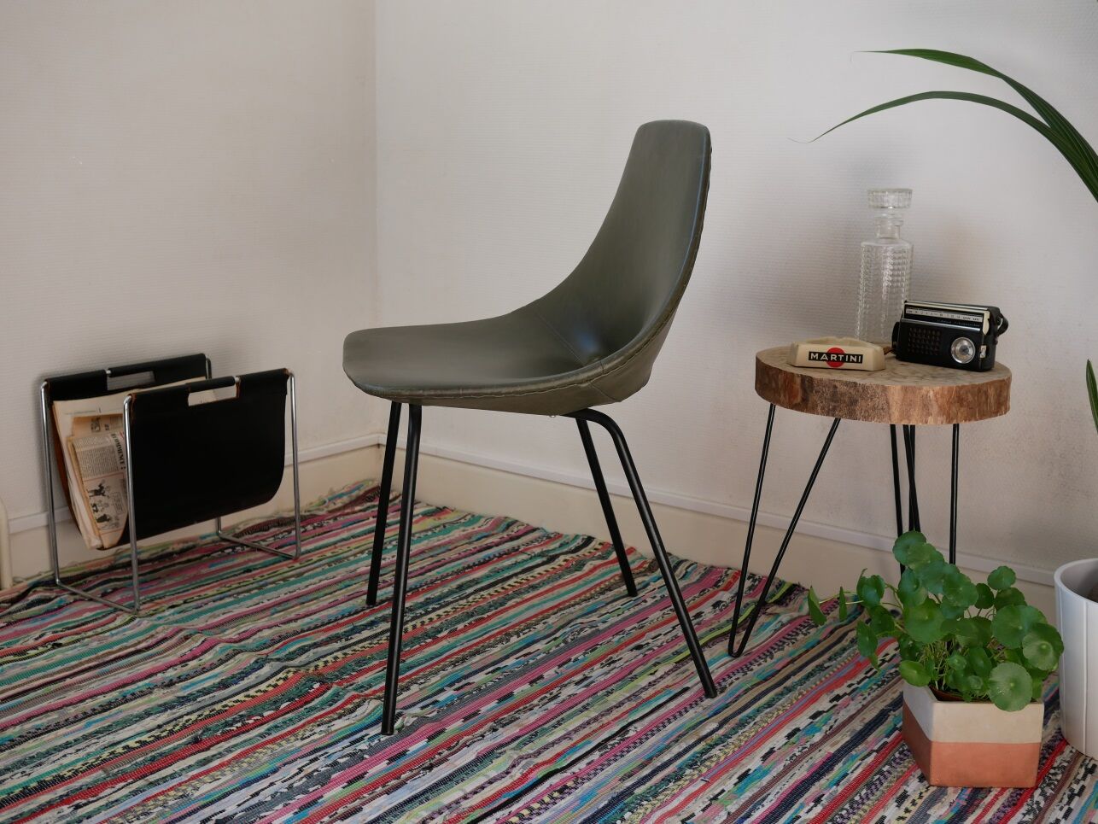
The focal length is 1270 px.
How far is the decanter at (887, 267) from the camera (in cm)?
196.8
